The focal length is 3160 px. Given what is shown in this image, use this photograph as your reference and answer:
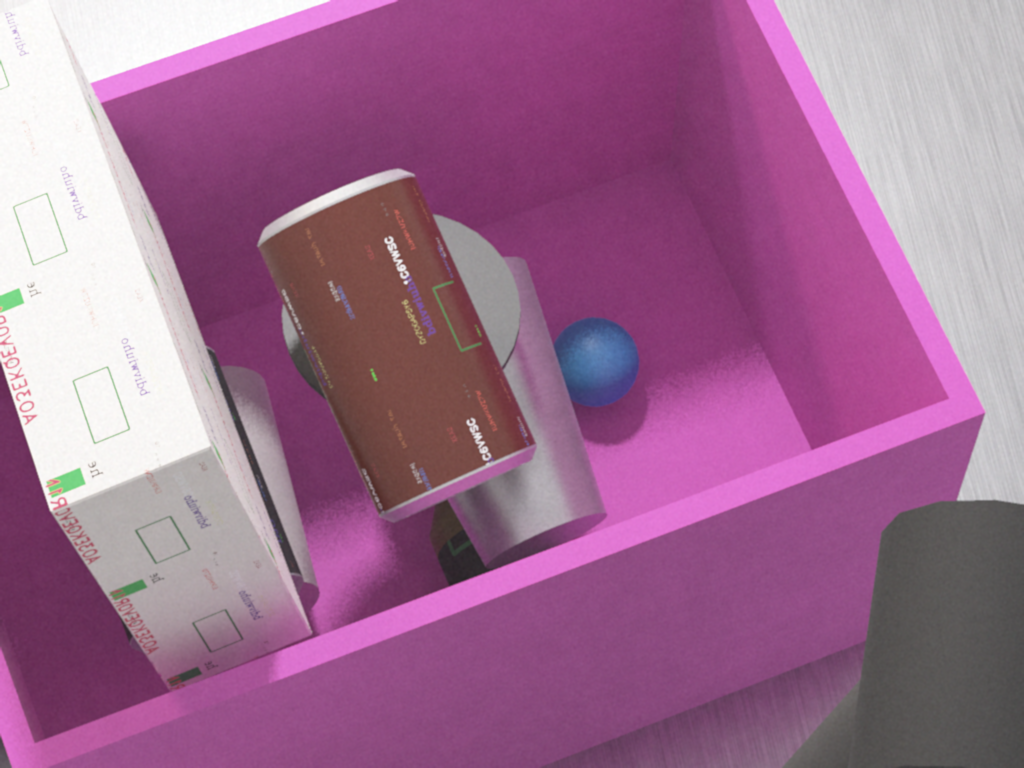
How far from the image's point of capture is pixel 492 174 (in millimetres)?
1415

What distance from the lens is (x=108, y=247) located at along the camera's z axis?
1096 mm

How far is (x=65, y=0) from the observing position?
151.1 cm

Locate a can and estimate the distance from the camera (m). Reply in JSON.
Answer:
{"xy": [396, 343], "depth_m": 1.176}

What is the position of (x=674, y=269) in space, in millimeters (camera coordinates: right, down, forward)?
(74, -52, 1447)

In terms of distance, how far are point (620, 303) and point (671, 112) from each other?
9.0 centimetres

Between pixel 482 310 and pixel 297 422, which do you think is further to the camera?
pixel 297 422

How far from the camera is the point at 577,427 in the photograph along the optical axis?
51.57 inches

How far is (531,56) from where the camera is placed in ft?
4.381

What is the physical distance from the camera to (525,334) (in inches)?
51.21

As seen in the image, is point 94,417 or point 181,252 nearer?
point 94,417

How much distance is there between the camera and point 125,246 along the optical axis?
109.5 centimetres

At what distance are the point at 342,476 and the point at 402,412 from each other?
9.15 inches

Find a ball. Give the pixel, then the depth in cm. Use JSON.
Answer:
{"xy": [597, 361], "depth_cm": 138.5}

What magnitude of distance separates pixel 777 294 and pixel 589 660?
20.8 centimetres

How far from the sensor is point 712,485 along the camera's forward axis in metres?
1.401

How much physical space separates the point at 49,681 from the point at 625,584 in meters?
0.303

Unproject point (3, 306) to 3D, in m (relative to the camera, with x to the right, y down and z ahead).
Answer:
(-0.176, -0.027, 1.092)
